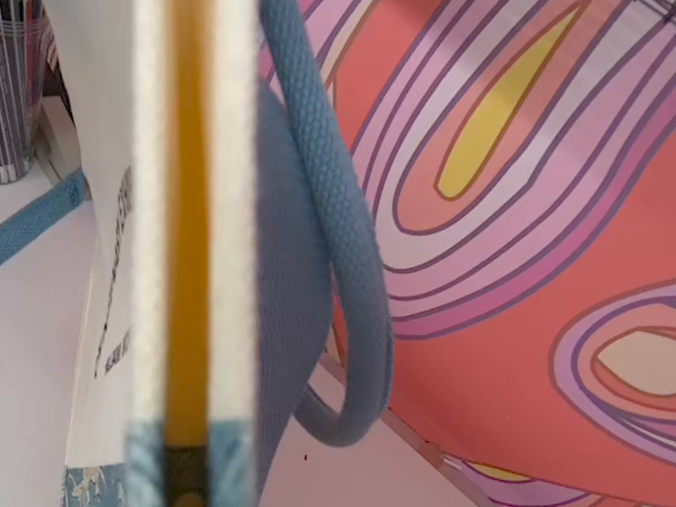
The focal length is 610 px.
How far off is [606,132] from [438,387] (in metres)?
0.24

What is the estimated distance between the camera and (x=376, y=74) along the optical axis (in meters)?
0.52

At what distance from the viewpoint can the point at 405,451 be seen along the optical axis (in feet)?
1.88

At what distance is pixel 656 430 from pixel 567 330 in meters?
0.10

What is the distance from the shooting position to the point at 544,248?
0.52 m

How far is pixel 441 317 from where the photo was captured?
0.58m

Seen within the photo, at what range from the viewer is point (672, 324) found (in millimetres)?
502

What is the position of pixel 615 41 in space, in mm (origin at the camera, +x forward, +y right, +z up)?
(456, 164, 117)

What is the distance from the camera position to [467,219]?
1.761 feet

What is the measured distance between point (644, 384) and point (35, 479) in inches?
18.40

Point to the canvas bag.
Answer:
(99, 56)

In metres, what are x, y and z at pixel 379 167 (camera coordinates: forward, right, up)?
(0.550, 0.028, 0.064)

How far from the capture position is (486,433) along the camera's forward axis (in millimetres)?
599

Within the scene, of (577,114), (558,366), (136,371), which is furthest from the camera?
(558,366)

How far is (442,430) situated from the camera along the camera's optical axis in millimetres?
617

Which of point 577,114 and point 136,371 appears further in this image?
point 577,114

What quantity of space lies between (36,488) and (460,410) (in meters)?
0.39
